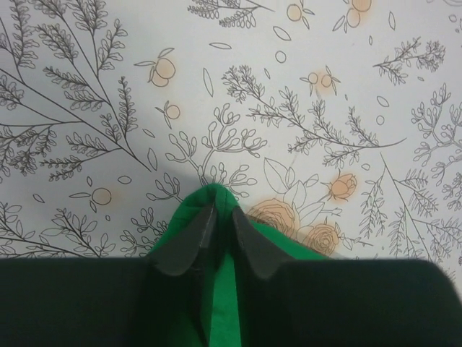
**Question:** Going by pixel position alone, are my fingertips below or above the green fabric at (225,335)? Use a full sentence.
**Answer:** In the picture, the fingertips are above the green fabric at (225,335).

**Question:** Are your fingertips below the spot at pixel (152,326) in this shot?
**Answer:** No.

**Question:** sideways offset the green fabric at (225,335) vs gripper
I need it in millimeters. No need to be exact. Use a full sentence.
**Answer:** The left/right gap between the gripper fingers and the green fabric measures 2 mm right.

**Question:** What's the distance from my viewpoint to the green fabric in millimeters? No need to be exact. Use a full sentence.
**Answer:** The camera sees the green fabric at a depth of 173 mm.

